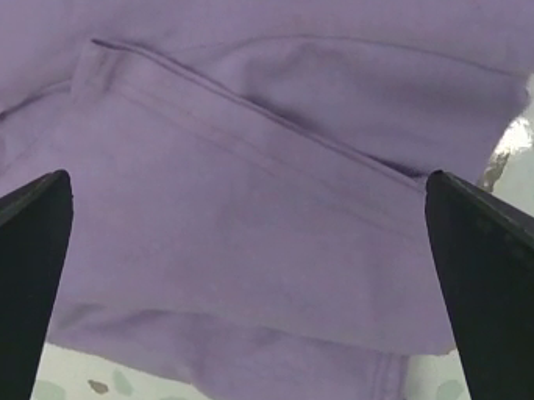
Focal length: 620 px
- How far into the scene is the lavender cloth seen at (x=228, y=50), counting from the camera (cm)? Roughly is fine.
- Approximately 26 cm
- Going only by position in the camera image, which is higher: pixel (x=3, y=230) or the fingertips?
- The fingertips
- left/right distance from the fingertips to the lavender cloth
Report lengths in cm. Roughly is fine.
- Left: 1 cm
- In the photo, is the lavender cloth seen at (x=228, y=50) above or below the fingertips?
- Above
